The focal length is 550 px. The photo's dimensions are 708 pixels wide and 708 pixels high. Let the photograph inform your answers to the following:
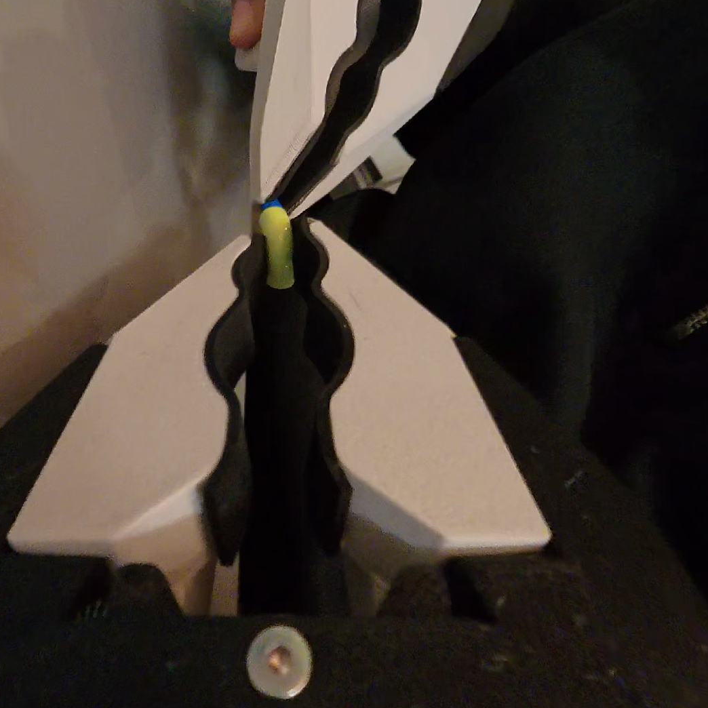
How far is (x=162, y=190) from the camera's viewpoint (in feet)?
0.588

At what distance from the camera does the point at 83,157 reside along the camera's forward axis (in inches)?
5.75

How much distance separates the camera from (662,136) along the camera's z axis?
24.3cm

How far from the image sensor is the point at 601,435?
215 mm

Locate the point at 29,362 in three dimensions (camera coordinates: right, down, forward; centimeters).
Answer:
(-7.4, 0.1, 11.6)

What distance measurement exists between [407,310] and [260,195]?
0.062 metres

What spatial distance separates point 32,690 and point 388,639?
32mm

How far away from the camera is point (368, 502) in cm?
7.3

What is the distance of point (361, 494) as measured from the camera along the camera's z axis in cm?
7.3

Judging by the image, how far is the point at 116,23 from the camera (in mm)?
178

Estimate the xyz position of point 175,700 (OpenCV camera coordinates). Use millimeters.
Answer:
(-16, 30, 50)

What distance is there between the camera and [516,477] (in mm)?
78

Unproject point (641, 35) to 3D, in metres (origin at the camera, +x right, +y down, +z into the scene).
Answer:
(0.135, -0.154, 0.262)

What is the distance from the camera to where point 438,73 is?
0.163 metres
